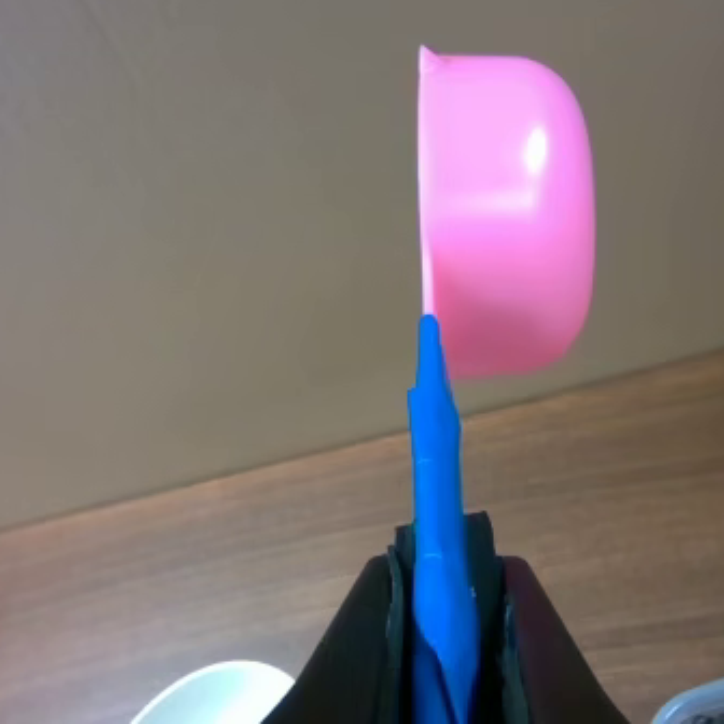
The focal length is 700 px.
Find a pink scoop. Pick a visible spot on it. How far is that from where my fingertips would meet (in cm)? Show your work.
Where the fingertips would meet: at (450, 591), depth ≈ 9.5 cm
Pink scoop: at (505, 160), depth ≈ 13.2 cm
Ahead = object depth - fingertip depth = 13.2 - 9.5 = 3.7 cm
Right of the fingertips ≈ 1.0 cm
Down from the fingertips ≈ -6.8 cm
Distance = sqrt(ahead^2 + right^2 + down^2) = sqrt(3.7^2 + 1.0^2 + (-6.8)^2) = 7.8 cm
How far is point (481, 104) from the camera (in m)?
0.136
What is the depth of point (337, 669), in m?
0.064
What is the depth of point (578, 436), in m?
0.610
